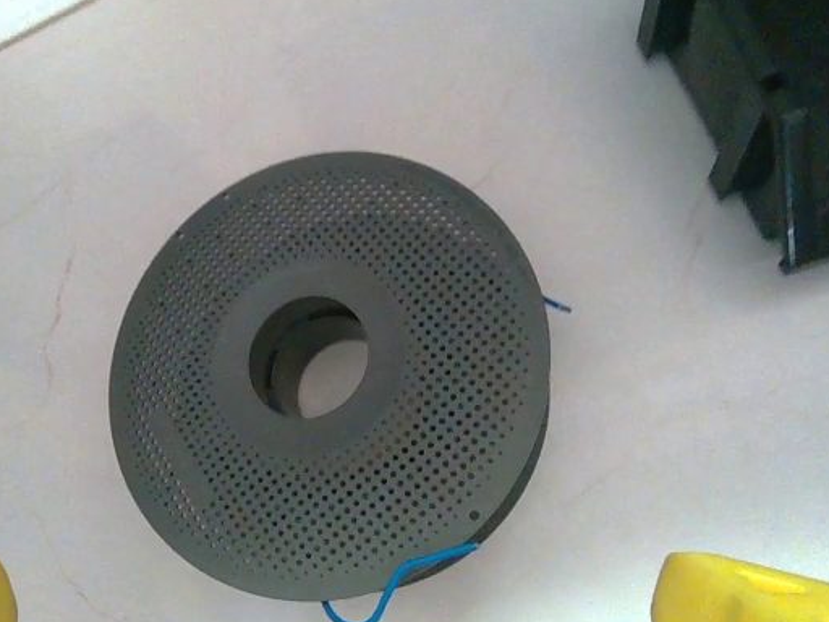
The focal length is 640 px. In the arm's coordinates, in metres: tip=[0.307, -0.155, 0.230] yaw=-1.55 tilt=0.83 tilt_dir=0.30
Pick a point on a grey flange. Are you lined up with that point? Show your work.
Grey flange: pixel (326, 248)
Spot straight below the gripper: (473, 579)
Error right in the picture ≈ -0.045 m
Error up in the picture ≈ 0.139 m
Picture right, in the arm's axes = (cos(yaw), sin(yaw)) = (cos(-1.55), sin(-1.55)) = (0.021, -1.000)
Picture up, in the arm's axes = (-sin(yaw), cos(yaw)) = (1.000, 0.021)
Move = error right · picture right + error up · picture up = -0.045 · (0.021, -1.000) + 0.139 · (1.000, 0.021) = (0.138, 0.048) m
Target = tip + move = (0.307, -0.155) + (0.138, 0.048) = (0.445, -0.107) m
Length of the move = √(0.138² + 0.048²) = 0.146 m
Lined up (within 0.02 m)? 0.146 ≥ 0.02, so no
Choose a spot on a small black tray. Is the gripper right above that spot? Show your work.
Small black tray: pixel (747, 33)
Spot straight below the gripper: (473, 579)
Error right in the picture ≈ 0.129 m
Error up in the picture ≈ 0.197 m
Picture right, in the arm's axes = (cos(yaw), sin(yaw)) = (cos(-1.55), sin(-1.55)) = (0.021, -1.000)
Picture up, in the arm's axes = (-sin(yaw), cos(yaw)) = (1.000, 0.021)
Move = error right · picture right + error up · picture up = 0.129 · (0.021, -1.000) + 0.197 · (1.000, 0.021) = (0.200, -0.125) m
Target = tip + move = (0.307, -0.155) + (0.200, -0.125) = (0.507, -0.280) m
Length of the move = √(0.200² + (-0.125)²) = 0.236 m
Lined up (within 0.02 m)? 0.236 ≥ 0.02, so no
